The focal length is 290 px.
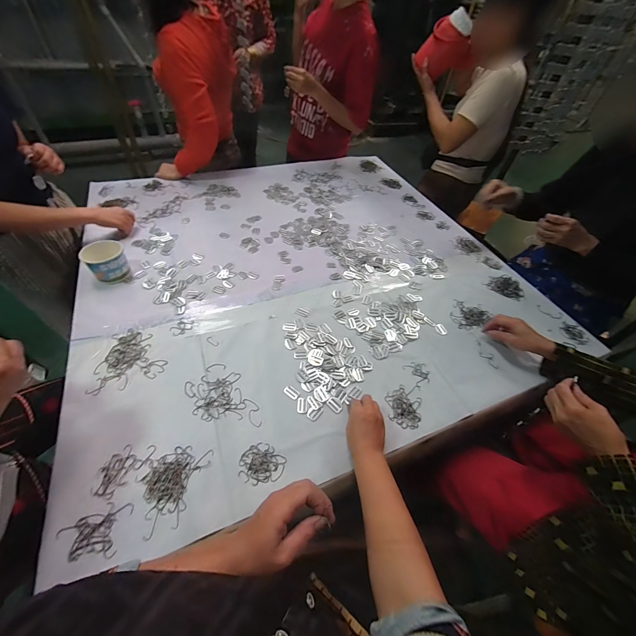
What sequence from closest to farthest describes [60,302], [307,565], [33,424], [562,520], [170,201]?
[307,565] → [562,520] → [33,424] → [60,302] → [170,201]

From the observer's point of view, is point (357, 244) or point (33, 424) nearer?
point (33, 424)

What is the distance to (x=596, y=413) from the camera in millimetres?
454

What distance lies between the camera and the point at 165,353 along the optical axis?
0.653 metres

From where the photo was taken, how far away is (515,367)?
694mm

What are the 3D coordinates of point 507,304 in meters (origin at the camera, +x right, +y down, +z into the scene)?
(0.551, -0.038, 0.853)

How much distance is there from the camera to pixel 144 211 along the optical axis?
3.333 feet

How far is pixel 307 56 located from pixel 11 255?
1.275 metres

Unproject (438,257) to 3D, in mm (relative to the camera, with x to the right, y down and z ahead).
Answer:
(394, -199, 965)

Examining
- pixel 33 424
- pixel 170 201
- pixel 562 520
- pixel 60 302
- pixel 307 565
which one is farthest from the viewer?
pixel 170 201

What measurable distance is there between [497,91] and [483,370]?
1.062 m

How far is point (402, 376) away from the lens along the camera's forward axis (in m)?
0.661

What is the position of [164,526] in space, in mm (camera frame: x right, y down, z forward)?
(-237, 322, 453)

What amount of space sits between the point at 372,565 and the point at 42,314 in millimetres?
1101

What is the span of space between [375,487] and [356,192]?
1.120m

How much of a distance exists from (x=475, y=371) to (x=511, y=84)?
108.0cm

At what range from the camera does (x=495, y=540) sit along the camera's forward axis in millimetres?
585

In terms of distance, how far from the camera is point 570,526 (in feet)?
1.704

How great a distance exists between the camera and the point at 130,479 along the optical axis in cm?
49.0

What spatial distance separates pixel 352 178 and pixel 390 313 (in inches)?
32.15

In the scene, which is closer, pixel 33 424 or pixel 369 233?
pixel 33 424

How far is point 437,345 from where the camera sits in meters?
0.728
